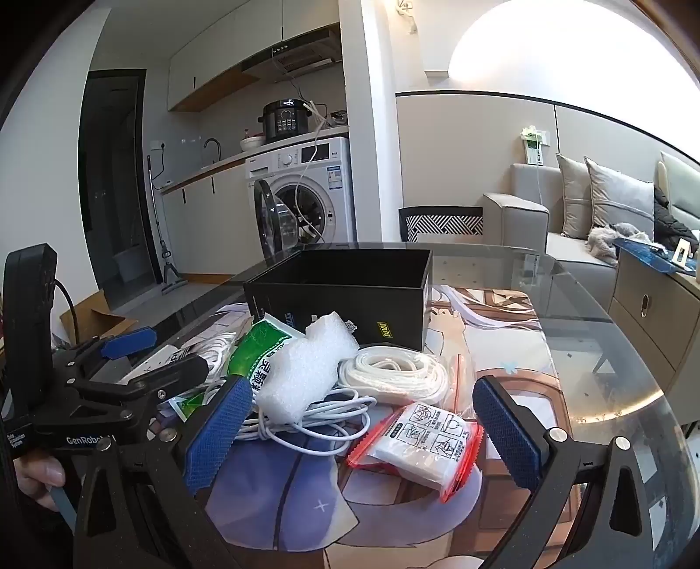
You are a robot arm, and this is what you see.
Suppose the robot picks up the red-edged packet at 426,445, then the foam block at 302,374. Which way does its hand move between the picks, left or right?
left
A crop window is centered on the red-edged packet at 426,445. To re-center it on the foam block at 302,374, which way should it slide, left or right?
left
